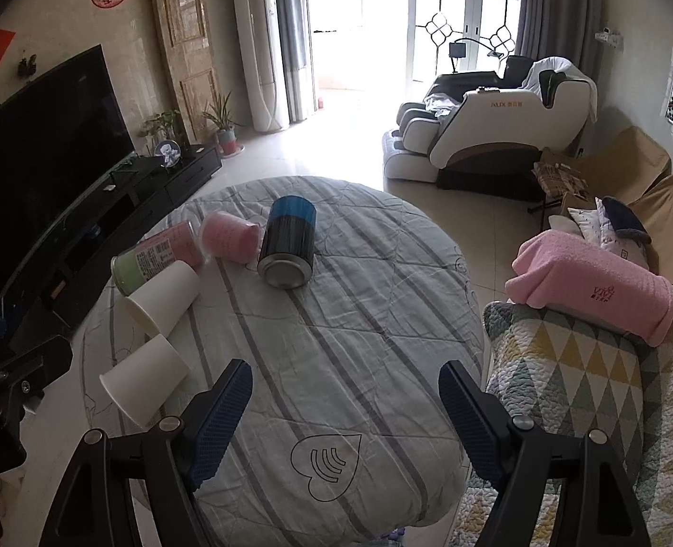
Please report the distance between the lens and the surface at <154, 199>. Use feet. A rough figure will do.
5 ft.
I want the one farther from the camera, the surface at <337, 294> or the surface at <283, 160>.
The surface at <283, 160>.
How far is the surface at <283, 160> from the surface at <337, 294>? Use feet. A rough figure will do.
6 ft.
Is the surface at <393, 394> in front of the surface at <450, 157>, as seen from the camera? Write 1 for yes and 0 for no.
1
The surface at <387, 275> and the surface at <460, 167>: which of them is farther from the lens?
The surface at <460, 167>.
Distance between the surface at <154, 199> and the surface at <393, 394> please
Use feet. A rough figure will do.
6 ft.
